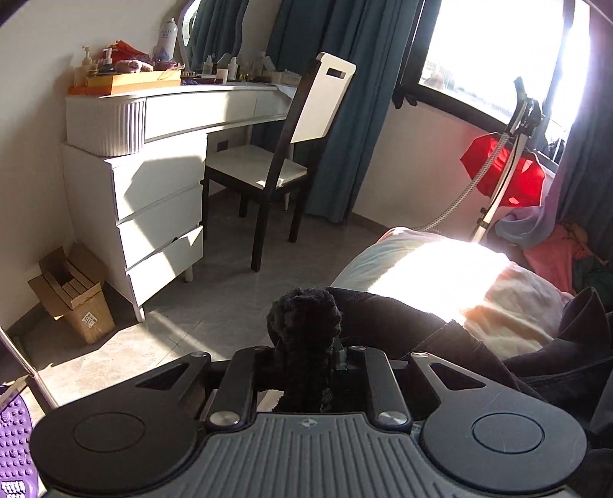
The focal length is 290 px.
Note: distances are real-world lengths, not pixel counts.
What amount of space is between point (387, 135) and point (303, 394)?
63.71 inches

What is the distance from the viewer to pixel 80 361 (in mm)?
721

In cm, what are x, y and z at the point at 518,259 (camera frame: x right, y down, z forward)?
(95.2, -2.6, 105.2)

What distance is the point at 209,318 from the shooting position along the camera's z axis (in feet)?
3.42

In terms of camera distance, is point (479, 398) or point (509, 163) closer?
point (479, 398)

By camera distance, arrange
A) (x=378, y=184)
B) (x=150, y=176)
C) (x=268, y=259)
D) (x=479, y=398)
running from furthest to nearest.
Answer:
(x=378, y=184)
(x=268, y=259)
(x=150, y=176)
(x=479, y=398)

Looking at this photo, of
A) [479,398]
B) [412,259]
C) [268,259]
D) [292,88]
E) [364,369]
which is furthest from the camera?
[268,259]

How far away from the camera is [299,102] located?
828 millimetres

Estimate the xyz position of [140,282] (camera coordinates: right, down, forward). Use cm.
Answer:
(-55.9, 5.5, 82.5)

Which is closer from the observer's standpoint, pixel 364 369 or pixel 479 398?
pixel 479 398

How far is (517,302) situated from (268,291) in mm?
1001

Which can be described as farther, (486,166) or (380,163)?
(380,163)

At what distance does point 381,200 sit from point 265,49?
1.19 m

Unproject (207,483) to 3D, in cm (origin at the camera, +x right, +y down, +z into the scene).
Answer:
(-1.9, 3.9, 3.8)

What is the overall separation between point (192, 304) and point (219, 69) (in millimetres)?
915

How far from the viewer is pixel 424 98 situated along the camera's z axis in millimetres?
1316

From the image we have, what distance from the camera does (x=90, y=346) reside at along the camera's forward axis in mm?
780

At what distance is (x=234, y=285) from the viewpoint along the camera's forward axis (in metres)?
1.21

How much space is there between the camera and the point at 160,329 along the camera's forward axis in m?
0.94

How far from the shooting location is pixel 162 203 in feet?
2.52

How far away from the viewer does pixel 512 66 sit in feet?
3.39

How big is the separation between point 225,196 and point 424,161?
1.24 meters

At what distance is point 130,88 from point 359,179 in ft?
4.25
